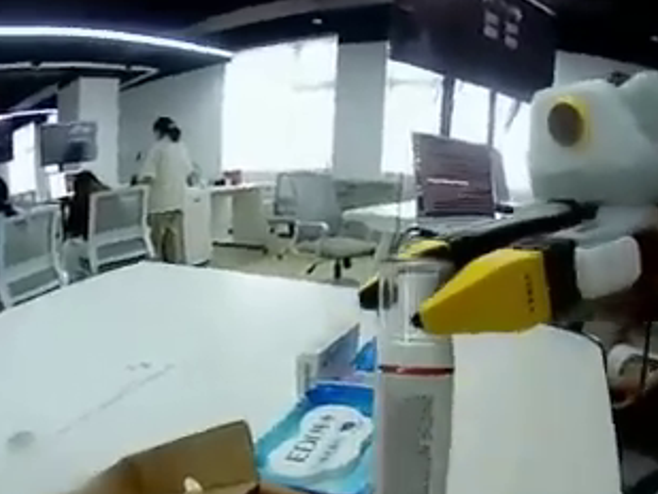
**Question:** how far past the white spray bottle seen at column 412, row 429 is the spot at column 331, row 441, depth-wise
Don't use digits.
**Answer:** twenty centimetres

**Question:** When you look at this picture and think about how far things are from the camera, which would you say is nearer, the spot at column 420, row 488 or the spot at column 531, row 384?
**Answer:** the spot at column 420, row 488

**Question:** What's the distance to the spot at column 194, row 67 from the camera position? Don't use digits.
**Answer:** five hundred twenty-nine centimetres

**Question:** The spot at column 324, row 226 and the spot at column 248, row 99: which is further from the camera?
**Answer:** the spot at column 248, row 99

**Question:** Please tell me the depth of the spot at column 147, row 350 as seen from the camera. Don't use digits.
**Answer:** sixty-three centimetres

